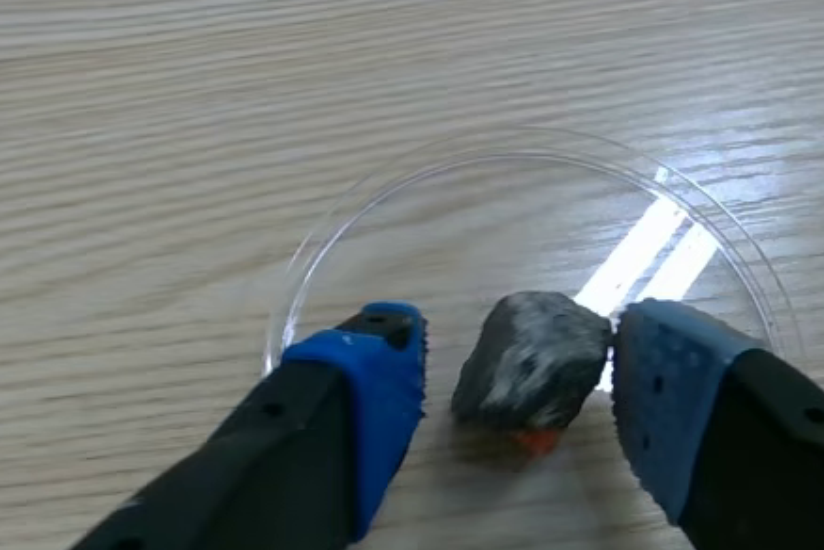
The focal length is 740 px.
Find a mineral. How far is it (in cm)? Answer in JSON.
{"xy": [525, 364], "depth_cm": 12.5}
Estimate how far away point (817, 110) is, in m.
0.151
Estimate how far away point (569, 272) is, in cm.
13.8
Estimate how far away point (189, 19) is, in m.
0.158
